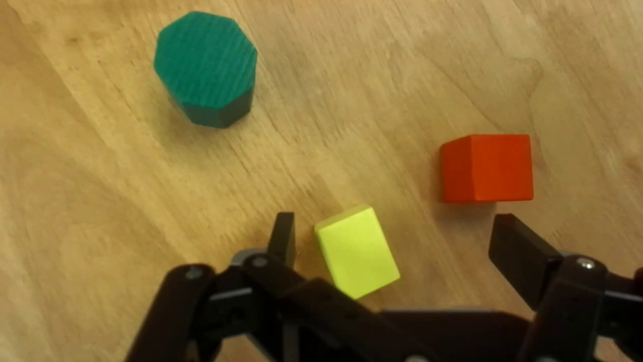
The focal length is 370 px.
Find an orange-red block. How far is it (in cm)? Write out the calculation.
Position in the image: (490, 168)
Edge pixels: (485, 134), (487, 201)
Size in pixels = sqrt((487 - 485)^2 + (201 - 134)^2) = 67 px
Physical size ≈ 3.2 cm
Distance from the camera = focal length * physical size / size in pixels = 370 * 3.2 / 67 = 17.7 cm
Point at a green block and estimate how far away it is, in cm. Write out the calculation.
Position in the image: (206, 65)
Edge pixels: (170, 95), (249, 40)
Size in pixels = sqrt((249 - 170)^2 + (95 - 40)^2) = 96 px
Physical size ≈ 3.7 cm
Distance from the camera = focal length * physical size / size in pixels = 370 * 3.7 / 96 = 14.3 cm
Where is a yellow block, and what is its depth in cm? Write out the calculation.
Position in the image: (359, 254)
Edge pixels: (326, 265), (386, 240)
Size in pixels = sqrt((386 - 326)^2 + (265 - 240)^2) = 65 px
Physical size ≈ 2.8 cm
Distance from the camera = focal length * physical size / size in pixels = 370 * 2.8 / 65 = 15.9 cm
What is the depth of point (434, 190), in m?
0.198
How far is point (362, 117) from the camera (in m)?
0.193
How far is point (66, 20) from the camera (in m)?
0.168
